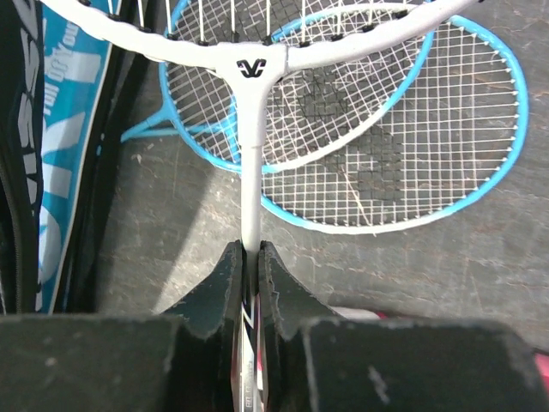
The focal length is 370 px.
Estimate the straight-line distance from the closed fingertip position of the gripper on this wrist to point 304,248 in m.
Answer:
0.194

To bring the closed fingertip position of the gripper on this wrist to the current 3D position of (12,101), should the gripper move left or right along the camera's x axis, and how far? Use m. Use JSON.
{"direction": "left", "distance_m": 0.155}

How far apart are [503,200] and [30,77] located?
364 millimetres

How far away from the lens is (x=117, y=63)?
0.356m

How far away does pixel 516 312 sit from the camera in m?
0.304

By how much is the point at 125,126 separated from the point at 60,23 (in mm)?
124

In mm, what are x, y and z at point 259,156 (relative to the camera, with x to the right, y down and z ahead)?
(-5, -15, 117)

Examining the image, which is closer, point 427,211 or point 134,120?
point 427,211

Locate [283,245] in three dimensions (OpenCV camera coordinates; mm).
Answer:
(8, 36, 343)

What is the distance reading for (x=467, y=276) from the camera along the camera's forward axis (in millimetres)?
312

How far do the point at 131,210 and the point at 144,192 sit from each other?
2.4 cm

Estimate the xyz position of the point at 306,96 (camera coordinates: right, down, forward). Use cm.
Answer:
(2.8, -9.9, 33.6)

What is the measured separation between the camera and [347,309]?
0.317 m

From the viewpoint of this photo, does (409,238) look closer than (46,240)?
Yes

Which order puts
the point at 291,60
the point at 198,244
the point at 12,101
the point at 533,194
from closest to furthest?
the point at 291,60
the point at 12,101
the point at 533,194
the point at 198,244

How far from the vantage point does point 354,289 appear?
0.330 metres

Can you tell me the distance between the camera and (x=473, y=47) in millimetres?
309

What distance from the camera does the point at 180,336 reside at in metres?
0.033

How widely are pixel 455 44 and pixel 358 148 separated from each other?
0.115 m

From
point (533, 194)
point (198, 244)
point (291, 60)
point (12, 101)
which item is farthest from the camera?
point (198, 244)

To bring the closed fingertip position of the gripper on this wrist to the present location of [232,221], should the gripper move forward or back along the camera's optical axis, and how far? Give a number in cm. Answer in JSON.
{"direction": "forward", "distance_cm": 20.3}

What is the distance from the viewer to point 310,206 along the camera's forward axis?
1.098 feet

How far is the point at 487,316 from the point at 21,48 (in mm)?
392

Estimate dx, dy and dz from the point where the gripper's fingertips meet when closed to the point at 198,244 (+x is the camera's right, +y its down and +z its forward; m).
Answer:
(-0.065, 0.020, 0.211)

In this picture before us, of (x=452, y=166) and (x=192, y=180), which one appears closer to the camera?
(x=452, y=166)

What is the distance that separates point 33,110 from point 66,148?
0.112 m

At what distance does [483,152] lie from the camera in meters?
0.307
